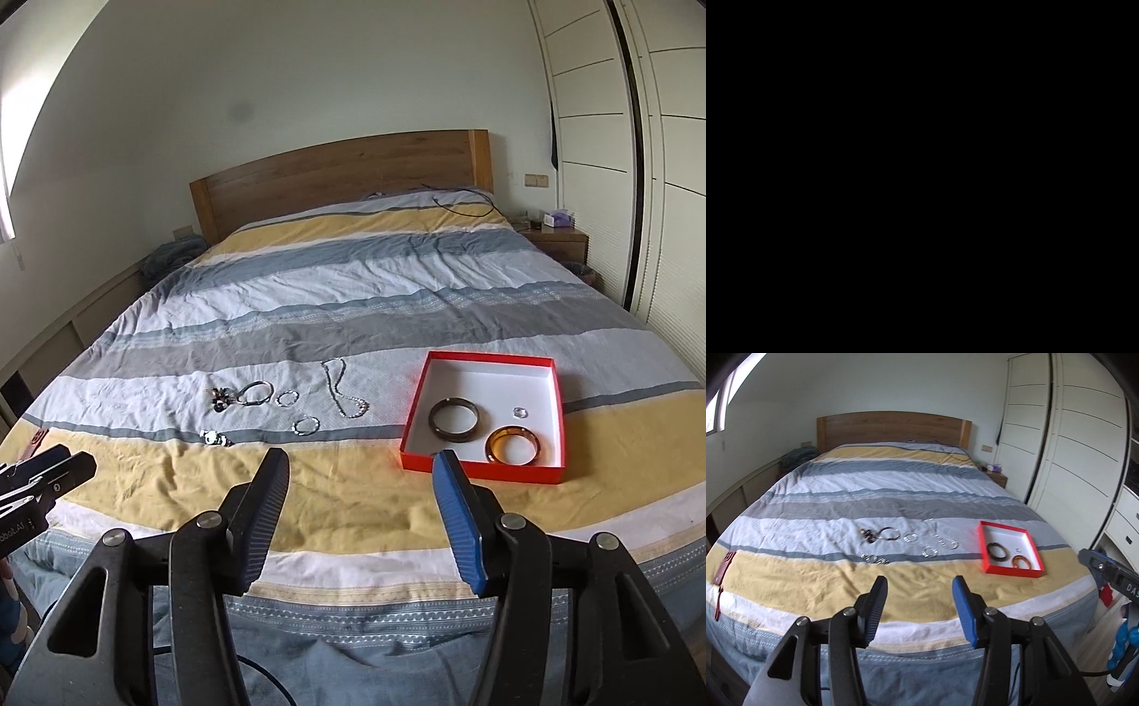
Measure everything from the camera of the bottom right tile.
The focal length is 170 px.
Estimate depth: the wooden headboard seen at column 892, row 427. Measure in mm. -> 1589 millimetres.
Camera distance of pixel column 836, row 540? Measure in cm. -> 45.7 centimetres.
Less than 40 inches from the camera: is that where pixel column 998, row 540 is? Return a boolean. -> True
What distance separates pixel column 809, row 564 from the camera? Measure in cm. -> 37.1 centimetres.
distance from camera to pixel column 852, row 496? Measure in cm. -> 69.9 centimetres.
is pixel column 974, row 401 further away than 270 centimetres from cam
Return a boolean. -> False
